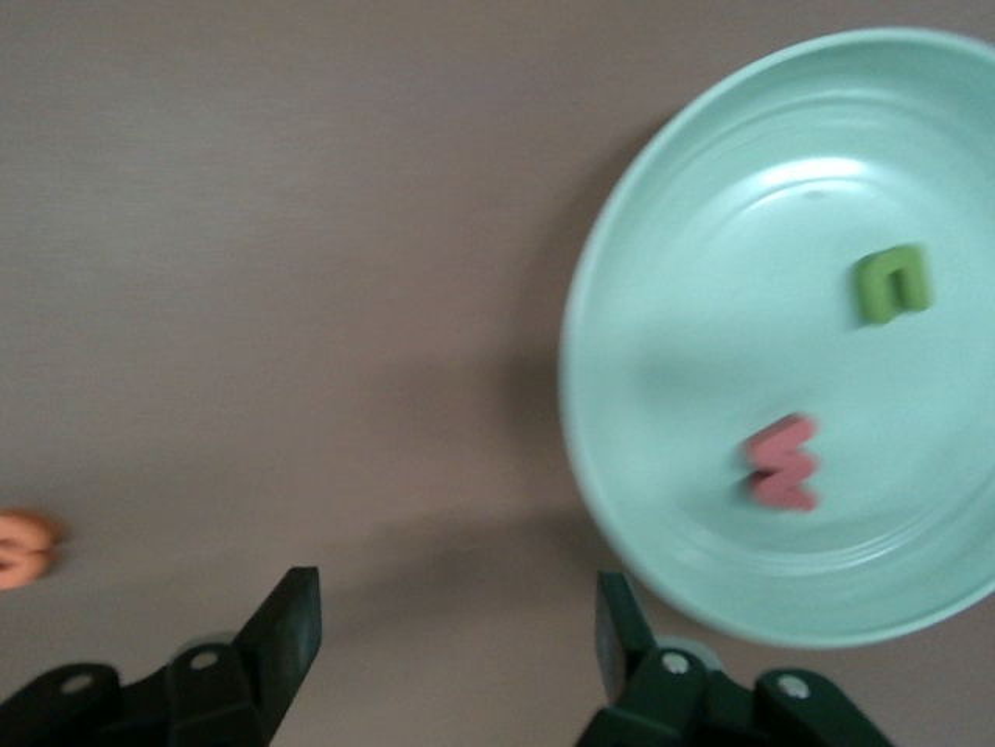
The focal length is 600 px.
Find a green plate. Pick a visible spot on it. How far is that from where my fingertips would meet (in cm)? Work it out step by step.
Where the fingertips would meet: pixel (461, 595), depth ≈ 16.4 cm
Green plate: pixel (720, 319), depth ≈ 20.7 cm
Ahead = object depth - fingertip depth = 20.7 - 16.4 = 4.3 cm
Right of the fingertips ≈ 8.7 cm
Down from the fingertips ≈ -7.9 cm
Straight-line distance = √(ahead² + right² + down²) = √(4.3² + 8.7² + (-7.9)²) = 12.5 cm
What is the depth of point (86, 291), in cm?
19.3
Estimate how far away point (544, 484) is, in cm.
21.6
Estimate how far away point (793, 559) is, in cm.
22.2
